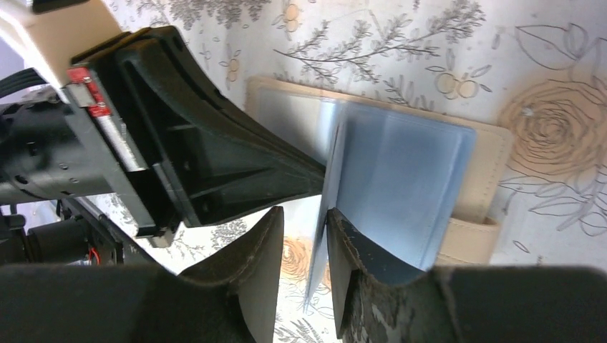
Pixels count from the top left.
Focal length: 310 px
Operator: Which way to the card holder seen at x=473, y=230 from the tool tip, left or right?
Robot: Right.
